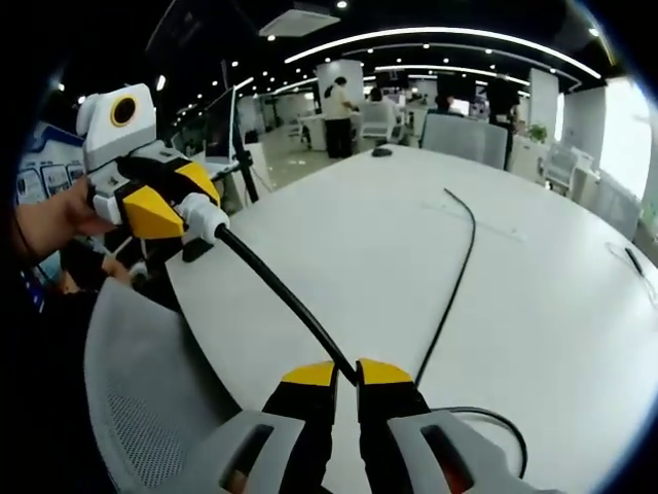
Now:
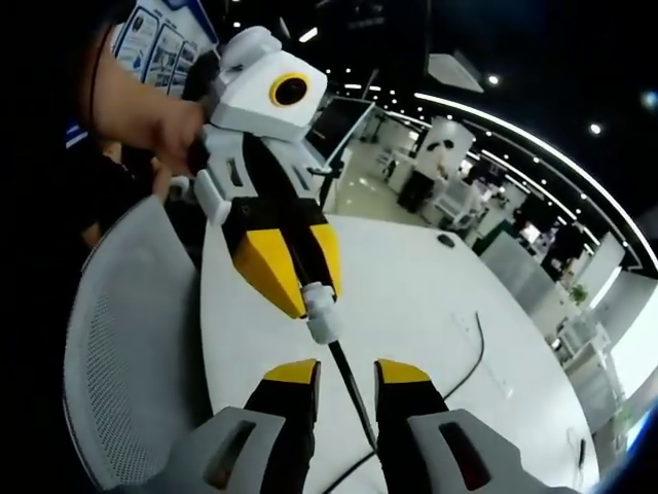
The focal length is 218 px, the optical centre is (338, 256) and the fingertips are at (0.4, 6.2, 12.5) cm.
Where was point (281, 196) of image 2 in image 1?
[149, 171]
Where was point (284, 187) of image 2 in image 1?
[151, 166]
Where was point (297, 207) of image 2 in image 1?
[165, 169]
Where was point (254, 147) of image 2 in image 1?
[125, 162]
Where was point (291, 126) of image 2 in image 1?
[143, 130]
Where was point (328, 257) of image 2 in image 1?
[195, 179]
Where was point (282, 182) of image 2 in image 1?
[149, 164]
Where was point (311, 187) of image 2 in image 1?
[173, 153]
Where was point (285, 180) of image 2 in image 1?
[152, 162]
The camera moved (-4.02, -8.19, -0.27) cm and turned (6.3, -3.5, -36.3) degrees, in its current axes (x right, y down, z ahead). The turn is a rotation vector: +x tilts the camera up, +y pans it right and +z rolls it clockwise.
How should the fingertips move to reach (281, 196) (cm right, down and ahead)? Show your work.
Match in image 1: (149, 171)
Lens distortion: too large to triangulate
Depth ≈ 14.0 cm
Right of the camera ≈ -3.9 cm
Down from the camera ≈ -4.1 cm
Offset = (right, down, depth) - fingertips = (-3.9, -4.1, 14.0) - (0.4, 6.2, 12.5) = (-4.3, -10.3, 1.5) cm
Between the fingers? no
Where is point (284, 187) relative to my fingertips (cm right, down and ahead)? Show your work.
Match in image 1: (151, 166)
Lens distortion: too large to triangulate
Depth ≈ 14.0 cm
Right of the camera ≈ -3.7 cm
Down from the camera ≈ -4.7 cm
Offset = (right, down, depth) - fingertips = (-3.7, -4.7, 14.0) - (0.4, 6.2, 12.5) = (-4.1, -10.9, 1.5) cm
Between the fingers? no
